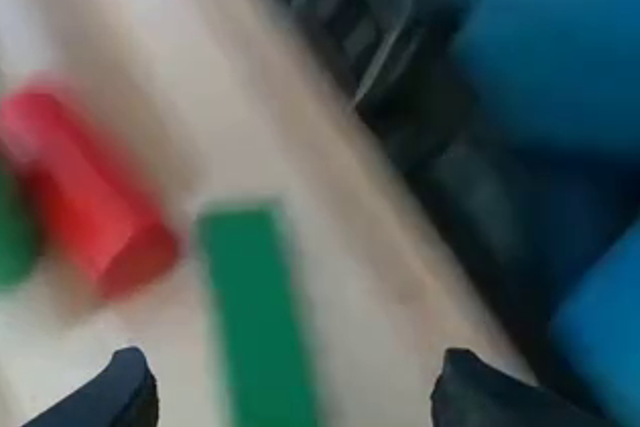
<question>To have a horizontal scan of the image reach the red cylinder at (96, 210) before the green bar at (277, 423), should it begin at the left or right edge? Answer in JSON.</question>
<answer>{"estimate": "left"}</answer>
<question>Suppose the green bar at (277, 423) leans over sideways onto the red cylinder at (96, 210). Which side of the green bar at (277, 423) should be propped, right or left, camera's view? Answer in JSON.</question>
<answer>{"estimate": "left"}</answer>
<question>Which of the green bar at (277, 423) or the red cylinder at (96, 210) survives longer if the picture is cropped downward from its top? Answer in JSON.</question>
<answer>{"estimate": "the green bar"}</answer>
